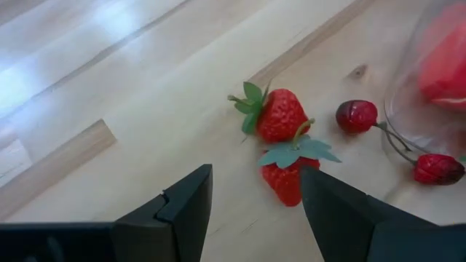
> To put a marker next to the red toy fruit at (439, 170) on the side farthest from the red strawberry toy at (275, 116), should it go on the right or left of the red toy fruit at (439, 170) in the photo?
right
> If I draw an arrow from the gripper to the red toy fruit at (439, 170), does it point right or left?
right
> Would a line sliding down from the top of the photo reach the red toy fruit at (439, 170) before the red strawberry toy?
no
